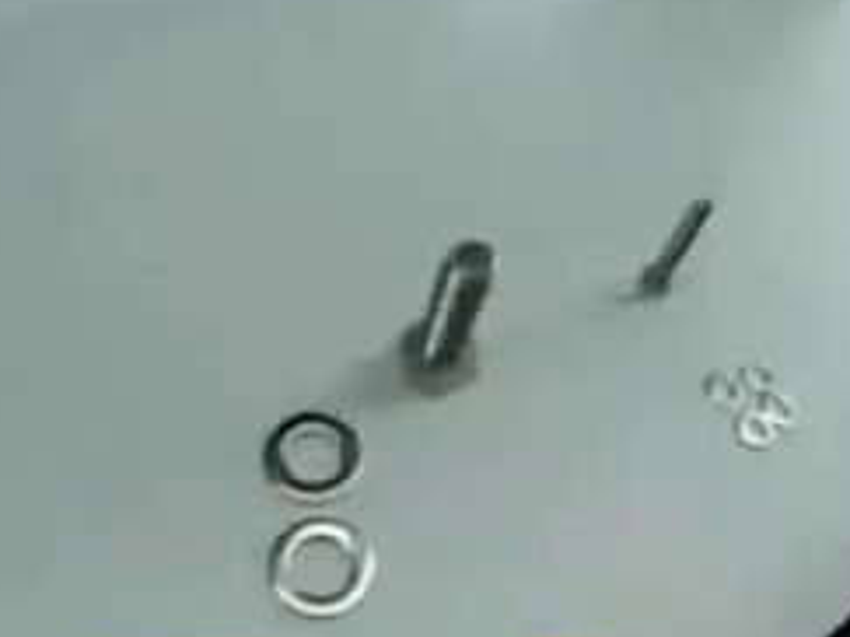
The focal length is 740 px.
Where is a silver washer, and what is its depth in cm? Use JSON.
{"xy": [316, 530], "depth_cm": 25.6}
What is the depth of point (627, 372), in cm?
31.3
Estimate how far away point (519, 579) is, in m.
0.25
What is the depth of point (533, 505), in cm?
27.1
